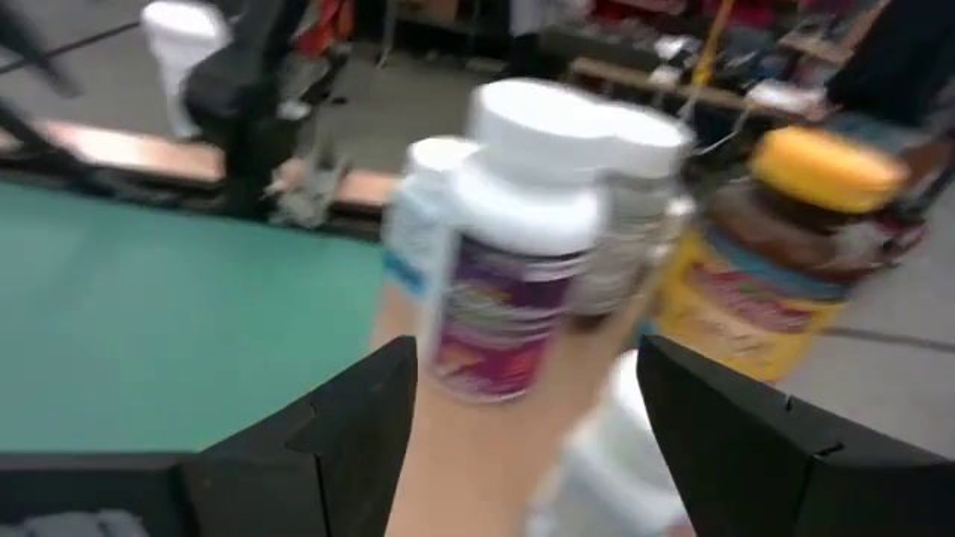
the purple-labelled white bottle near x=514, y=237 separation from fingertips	2.3 inches
